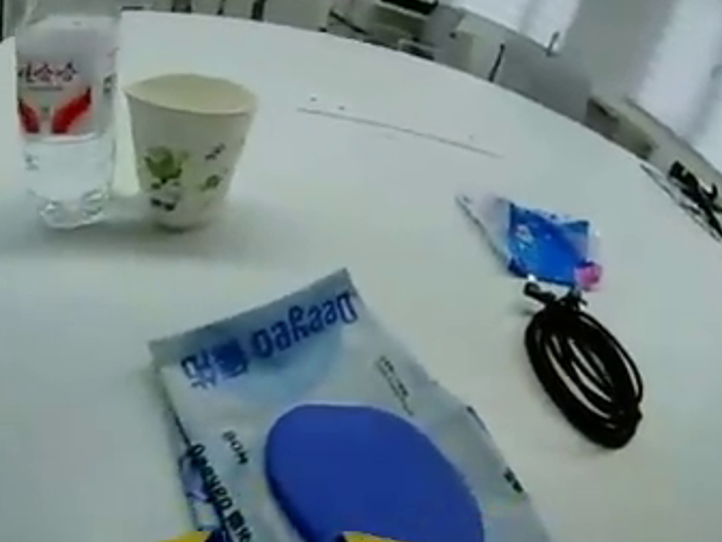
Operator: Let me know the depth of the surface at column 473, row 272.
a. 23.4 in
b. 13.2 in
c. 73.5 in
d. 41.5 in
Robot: b. 13.2 in
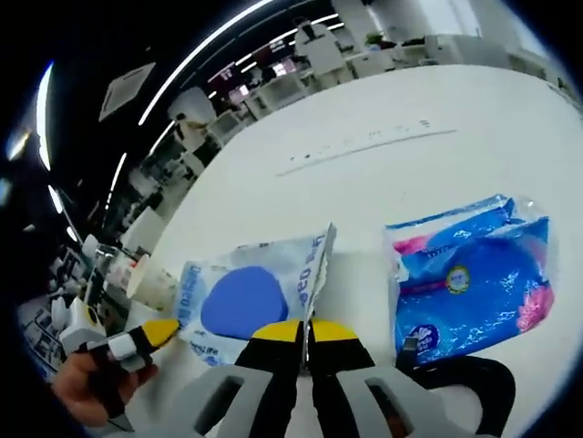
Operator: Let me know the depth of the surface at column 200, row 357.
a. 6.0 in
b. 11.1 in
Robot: a. 6.0 in
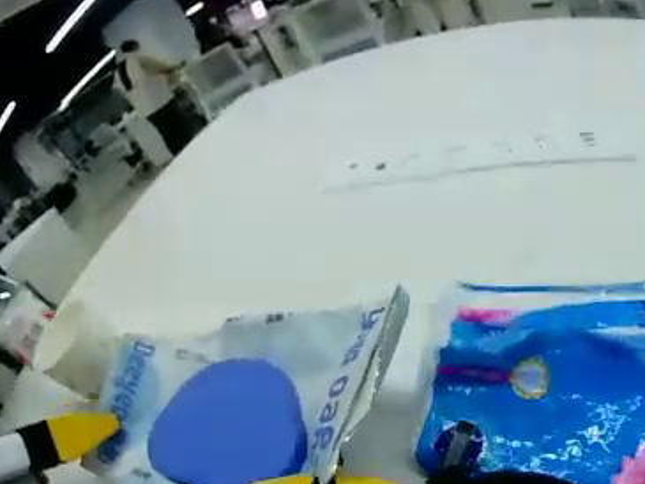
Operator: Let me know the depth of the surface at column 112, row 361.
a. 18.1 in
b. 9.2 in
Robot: b. 9.2 in
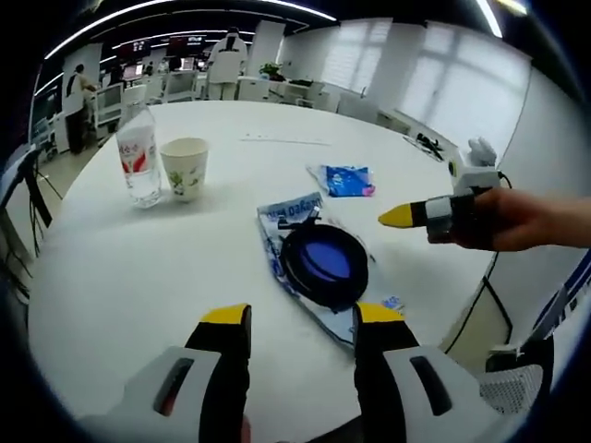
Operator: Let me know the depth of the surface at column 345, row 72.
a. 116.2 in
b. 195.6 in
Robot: a. 116.2 in
